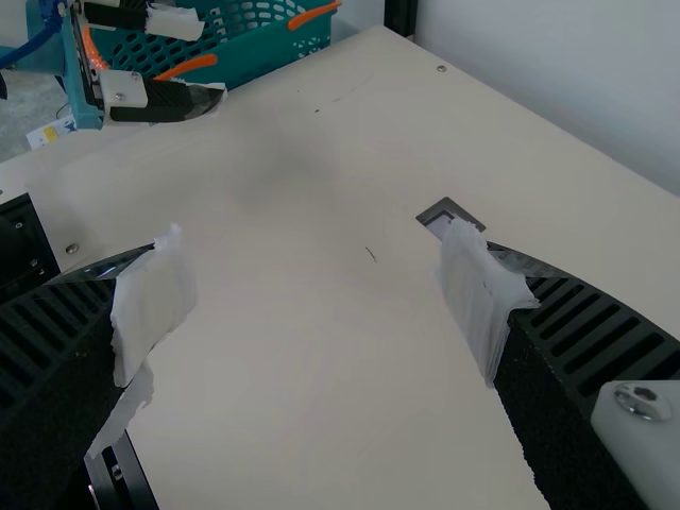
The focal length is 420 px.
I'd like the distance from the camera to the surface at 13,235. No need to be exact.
approximately 47 cm
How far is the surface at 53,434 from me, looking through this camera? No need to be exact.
approximately 7 cm
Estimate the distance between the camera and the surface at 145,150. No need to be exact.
approximately 57 cm
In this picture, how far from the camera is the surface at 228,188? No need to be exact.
approximately 52 cm
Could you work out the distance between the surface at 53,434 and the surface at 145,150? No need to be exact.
approximately 57 cm
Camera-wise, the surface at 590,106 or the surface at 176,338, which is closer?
the surface at 176,338
